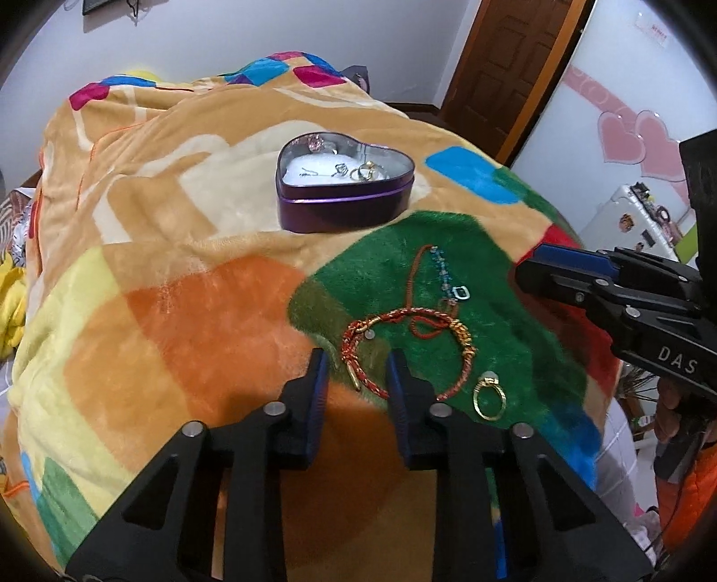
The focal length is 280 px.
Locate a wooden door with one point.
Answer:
[507,67]

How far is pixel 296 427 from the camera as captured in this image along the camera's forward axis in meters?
0.07

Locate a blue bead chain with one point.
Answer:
(444, 273)

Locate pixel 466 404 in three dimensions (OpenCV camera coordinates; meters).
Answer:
(0.051, 0.055, 0.117)

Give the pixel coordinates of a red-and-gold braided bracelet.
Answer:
(399, 314)

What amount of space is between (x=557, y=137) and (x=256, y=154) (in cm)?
115.2

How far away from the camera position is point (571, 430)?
111 millimetres

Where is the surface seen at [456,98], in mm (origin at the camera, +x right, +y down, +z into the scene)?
(737, -1445, 1626)

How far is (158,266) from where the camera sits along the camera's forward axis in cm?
11.6

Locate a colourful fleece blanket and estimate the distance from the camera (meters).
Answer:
(202, 278), 0.130 meters

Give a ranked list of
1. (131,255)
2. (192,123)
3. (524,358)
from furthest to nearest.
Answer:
1. (192,123)
2. (524,358)
3. (131,255)

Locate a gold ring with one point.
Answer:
(490, 395)

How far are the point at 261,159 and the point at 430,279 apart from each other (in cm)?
17.6

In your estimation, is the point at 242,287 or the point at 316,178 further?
the point at 316,178

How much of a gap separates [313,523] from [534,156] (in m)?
1.30

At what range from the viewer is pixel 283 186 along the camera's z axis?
0.484 feet

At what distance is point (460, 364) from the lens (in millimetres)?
130

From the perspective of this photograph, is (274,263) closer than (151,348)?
No

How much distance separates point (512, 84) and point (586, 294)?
1.94m

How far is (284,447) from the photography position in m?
0.06

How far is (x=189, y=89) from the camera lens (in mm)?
405

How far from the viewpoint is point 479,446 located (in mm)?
59

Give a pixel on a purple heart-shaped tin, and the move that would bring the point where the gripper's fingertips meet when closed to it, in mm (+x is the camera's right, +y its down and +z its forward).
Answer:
(345, 202), offset (-8, -86, 27)
